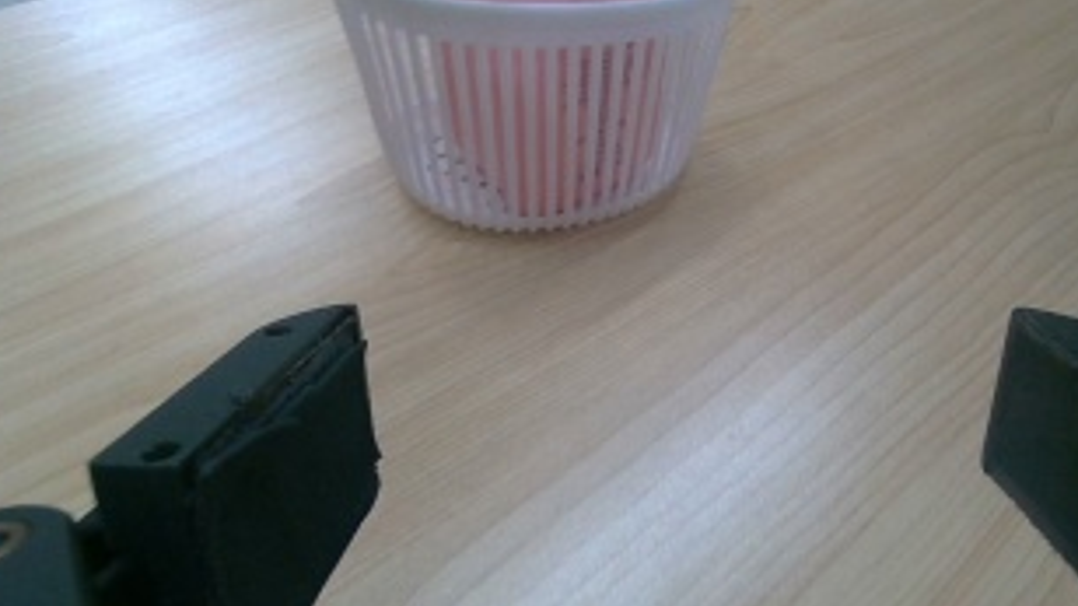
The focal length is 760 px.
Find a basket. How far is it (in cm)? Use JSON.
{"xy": [540, 131], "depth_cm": 25.0}
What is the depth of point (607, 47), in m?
0.230
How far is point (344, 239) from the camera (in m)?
0.289
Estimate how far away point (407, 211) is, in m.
0.299
